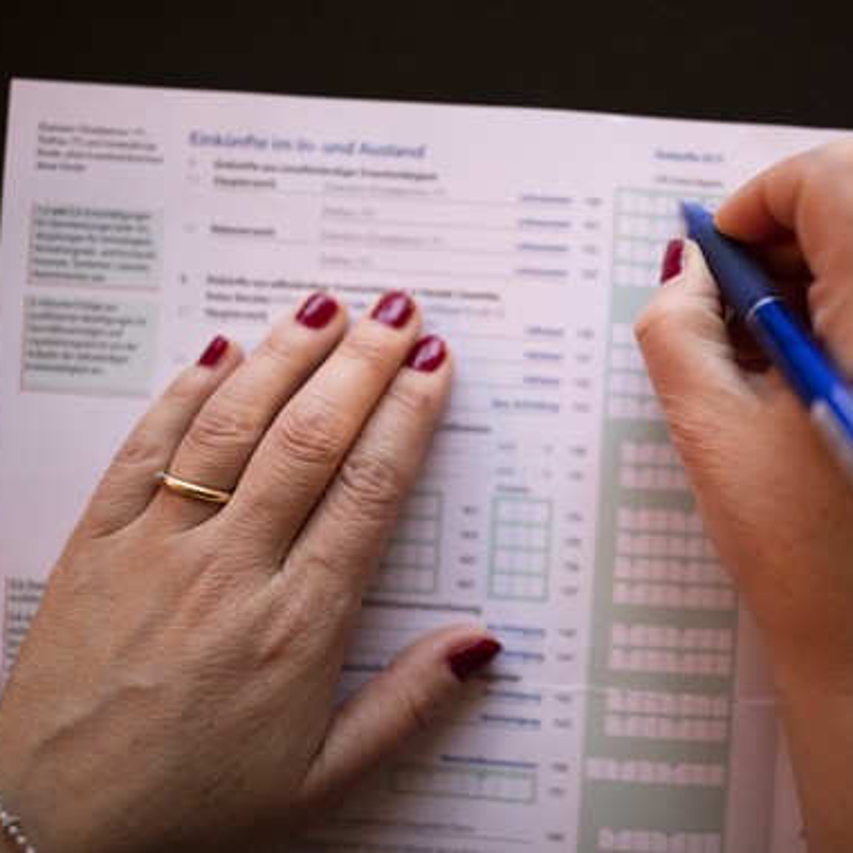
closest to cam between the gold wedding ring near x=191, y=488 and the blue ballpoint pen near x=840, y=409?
The blue ballpoint pen.

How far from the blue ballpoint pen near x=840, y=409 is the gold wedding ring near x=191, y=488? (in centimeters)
18.3 centimetres.

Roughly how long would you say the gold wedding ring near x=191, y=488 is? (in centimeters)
2.2 centimetres.

